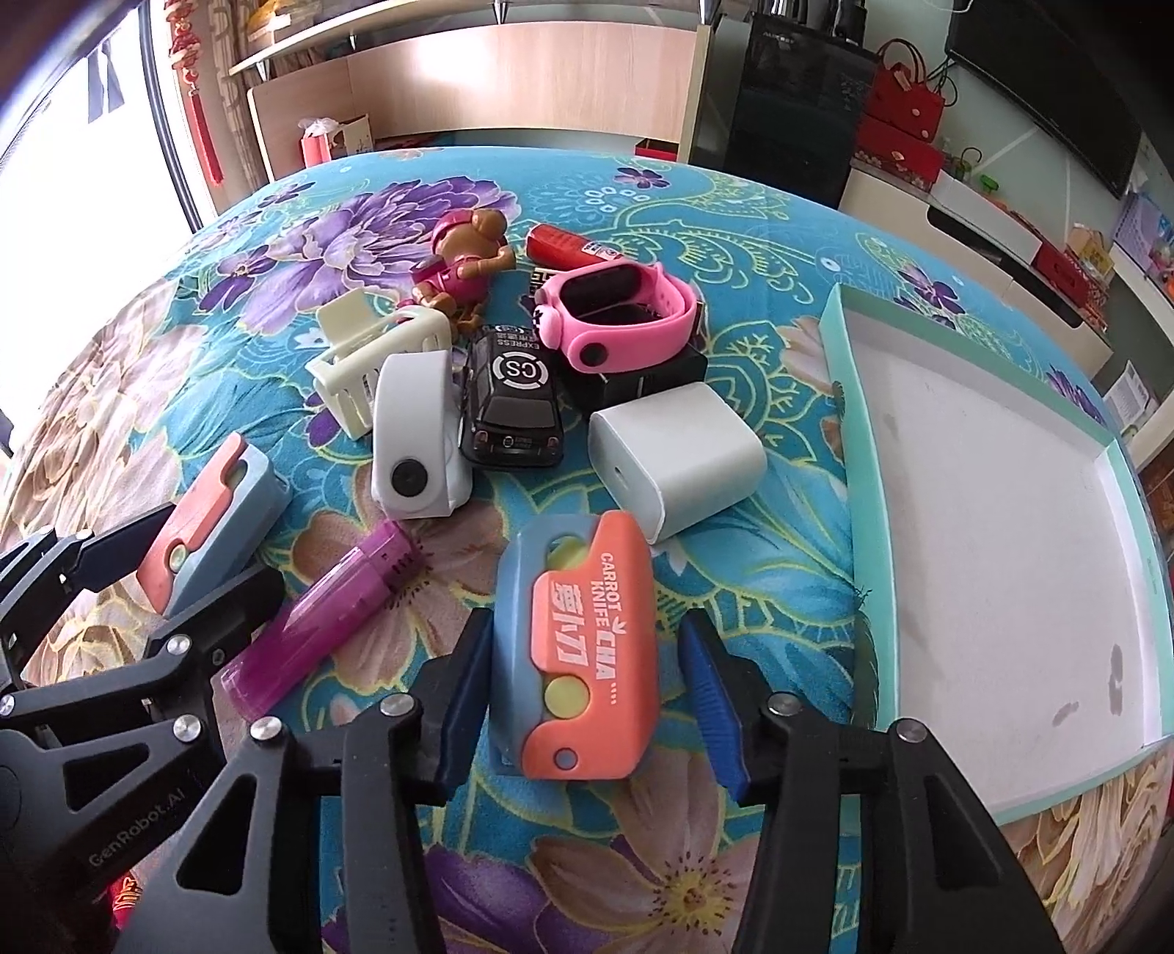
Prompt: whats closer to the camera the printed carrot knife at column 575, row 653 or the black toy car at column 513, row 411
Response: The printed carrot knife is closest.

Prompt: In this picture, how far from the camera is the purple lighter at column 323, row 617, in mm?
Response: It's roughly 112mm from the lens.

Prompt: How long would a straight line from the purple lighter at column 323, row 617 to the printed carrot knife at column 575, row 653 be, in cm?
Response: They're about 7.5cm apart.

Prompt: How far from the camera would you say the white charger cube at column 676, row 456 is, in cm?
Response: It's about 12.5cm away.

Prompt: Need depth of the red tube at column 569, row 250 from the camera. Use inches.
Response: Close to 7.9in.

